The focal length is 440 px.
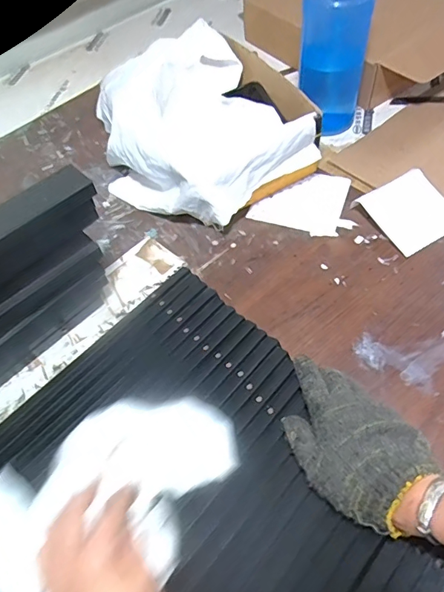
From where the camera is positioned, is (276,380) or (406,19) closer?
(276,380)

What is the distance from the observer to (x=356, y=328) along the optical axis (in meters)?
0.532

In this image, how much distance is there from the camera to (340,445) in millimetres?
374

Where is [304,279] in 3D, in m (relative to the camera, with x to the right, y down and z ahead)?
(0.108, -0.021, 0.583)

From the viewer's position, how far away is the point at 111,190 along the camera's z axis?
2.333ft

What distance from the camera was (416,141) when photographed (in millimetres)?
735

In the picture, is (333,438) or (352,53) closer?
(333,438)

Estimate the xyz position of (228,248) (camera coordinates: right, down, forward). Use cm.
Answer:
(0.9, -6.7, 62.7)

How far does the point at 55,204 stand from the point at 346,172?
1.590ft

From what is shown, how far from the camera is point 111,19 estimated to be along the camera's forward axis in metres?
1.050

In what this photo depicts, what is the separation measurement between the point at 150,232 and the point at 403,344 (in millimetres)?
375

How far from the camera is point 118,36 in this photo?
101.8 centimetres

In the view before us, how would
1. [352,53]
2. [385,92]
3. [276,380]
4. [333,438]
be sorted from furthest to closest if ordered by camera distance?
[385,92], [352,53], [276,380], [333,438]

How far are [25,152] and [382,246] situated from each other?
0.618 m

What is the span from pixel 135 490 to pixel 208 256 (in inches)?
12.90

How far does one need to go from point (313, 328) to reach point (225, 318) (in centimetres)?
11.0

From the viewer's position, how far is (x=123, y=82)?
668 millimetres

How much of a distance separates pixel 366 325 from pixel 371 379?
0.070 meters

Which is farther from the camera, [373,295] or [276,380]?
[373,295]

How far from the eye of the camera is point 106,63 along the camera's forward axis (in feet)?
3.139

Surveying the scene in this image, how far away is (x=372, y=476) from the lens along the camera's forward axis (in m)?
0.353

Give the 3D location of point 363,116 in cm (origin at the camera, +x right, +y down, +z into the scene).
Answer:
(25.8, -32.8, 81.2)

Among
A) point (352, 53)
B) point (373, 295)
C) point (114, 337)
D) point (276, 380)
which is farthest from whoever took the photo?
point (352, 53)
